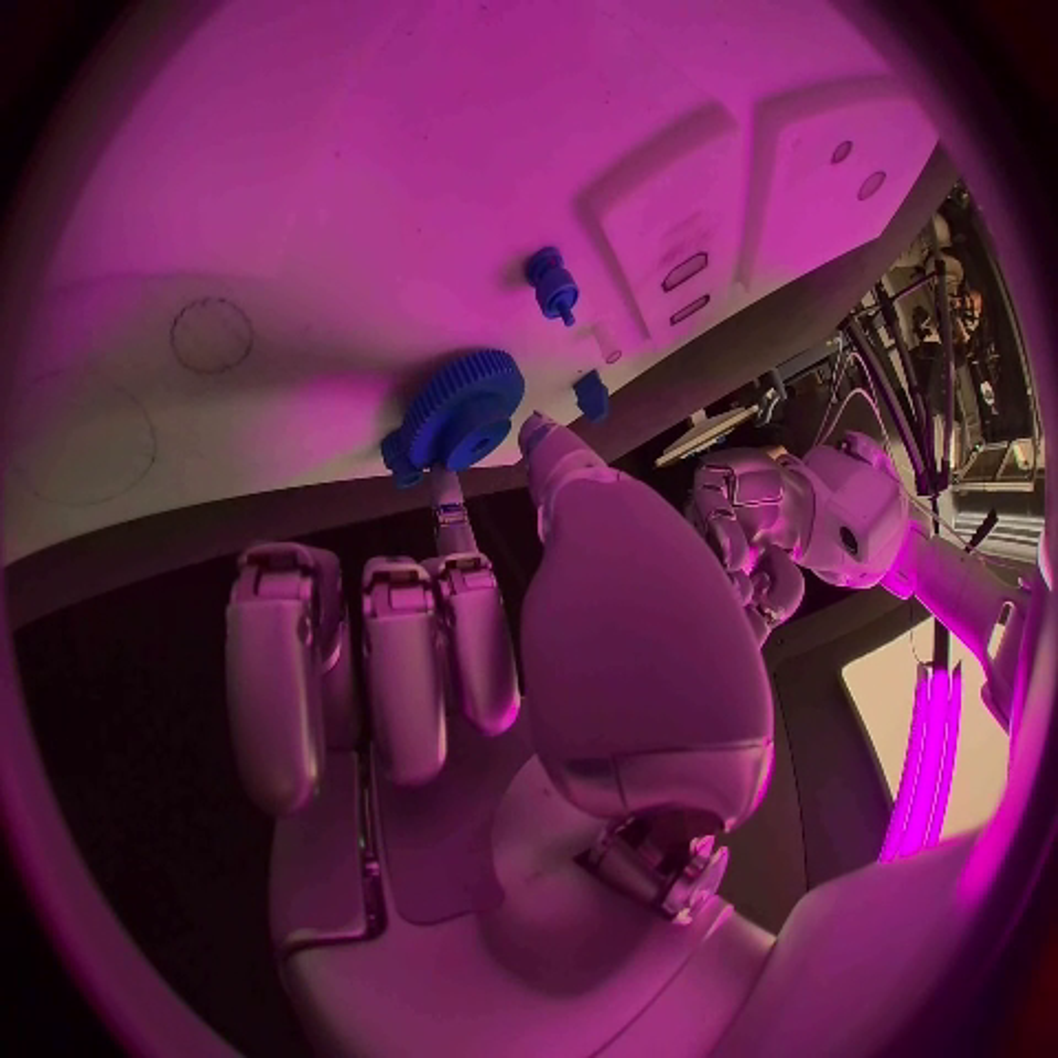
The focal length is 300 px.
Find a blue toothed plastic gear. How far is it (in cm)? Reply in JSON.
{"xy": [461, 417], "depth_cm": 12.0}
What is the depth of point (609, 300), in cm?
11.7
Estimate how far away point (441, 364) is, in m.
0.114
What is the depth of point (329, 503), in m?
0.189
